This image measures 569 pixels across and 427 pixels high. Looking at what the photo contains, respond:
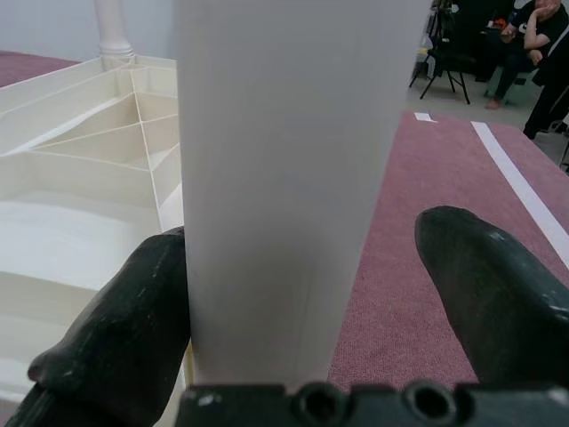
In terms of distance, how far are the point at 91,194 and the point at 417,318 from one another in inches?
9.92

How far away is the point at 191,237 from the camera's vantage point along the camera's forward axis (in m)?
0.067

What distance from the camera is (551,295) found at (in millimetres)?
60

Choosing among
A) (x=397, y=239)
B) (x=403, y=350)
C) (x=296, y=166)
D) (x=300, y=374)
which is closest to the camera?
(x=296, y=166)

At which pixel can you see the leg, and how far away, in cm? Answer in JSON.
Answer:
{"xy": [284, 178], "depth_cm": 5.6}

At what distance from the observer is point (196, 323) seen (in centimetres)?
7.7

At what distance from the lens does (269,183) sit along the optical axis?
5.7 centimetres

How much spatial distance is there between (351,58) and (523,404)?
52 mm

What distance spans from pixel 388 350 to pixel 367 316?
0.082ft

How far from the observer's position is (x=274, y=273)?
2.53 inches

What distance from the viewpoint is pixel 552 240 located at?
0.325m

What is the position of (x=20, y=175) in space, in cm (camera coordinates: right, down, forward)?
(-20.5, -2.4, 27.9)

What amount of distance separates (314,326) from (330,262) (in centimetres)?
1.7

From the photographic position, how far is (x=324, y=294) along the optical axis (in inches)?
2.78

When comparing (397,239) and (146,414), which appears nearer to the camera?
(146,414)

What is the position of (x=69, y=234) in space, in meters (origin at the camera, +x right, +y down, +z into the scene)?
(-0.146, 0.019, 0.245)

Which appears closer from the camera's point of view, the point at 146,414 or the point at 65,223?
the point at 146,414

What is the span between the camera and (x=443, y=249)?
8.6cm
